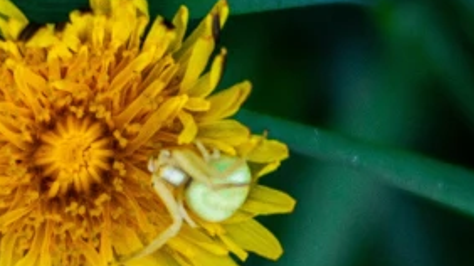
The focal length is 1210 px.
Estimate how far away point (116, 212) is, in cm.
10.1
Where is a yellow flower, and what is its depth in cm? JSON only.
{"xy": [69, 184], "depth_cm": 10.0}
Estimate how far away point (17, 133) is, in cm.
10.0
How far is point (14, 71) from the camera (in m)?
0.097
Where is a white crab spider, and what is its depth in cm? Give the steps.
Pixel: (197, 189)
Endpoints: (126, 260), (242, 159)
Size in the image = sqrt((242 - 126)^2 + (260 - 159)^2) = 154 px
Real size ≈ 1.2 cm
Depth = focal length * real size / size in the image = 1210 * 1.2 / 154 = 9.4 cm
